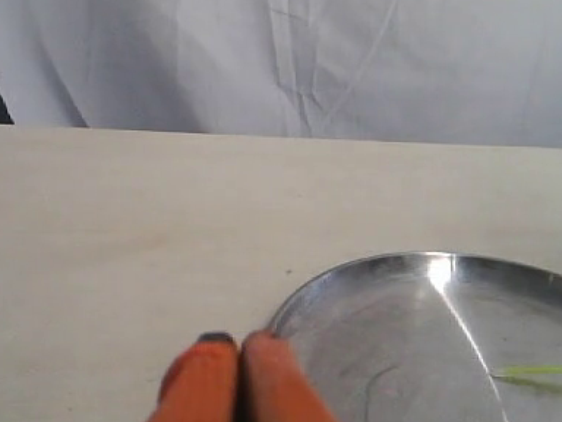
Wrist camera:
Of the surface at (296, 73) and the plate at (354, 276), the shallower in depth is the plate at (354, 276).
From the viewpoint of this photo, the surface at (542, 200) is 63 cm away.
The depth of the surface at (520, 348) is 45 cm.
The camera's distance to the surface at (444, 28) comes out to 80 cm.
